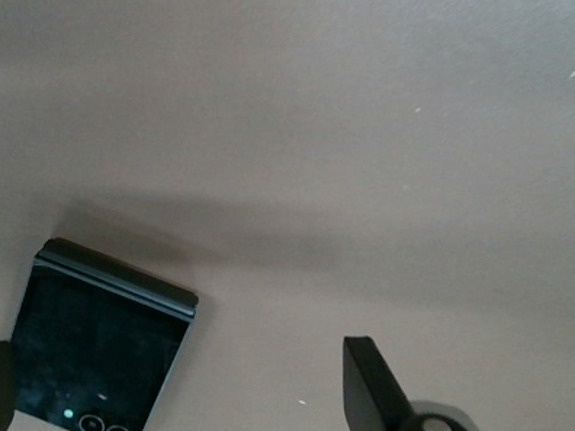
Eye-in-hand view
Query: For a two-finger grasp, how wide is the phone seen at (99,351)? Report lengths in meters. No need to be exact.
Result: roughly 0.07 metres
Query: the depth at the phone seen at (99,351)? Report lengths in meters. No need to be exact.
Result: roughly 0.24 metres
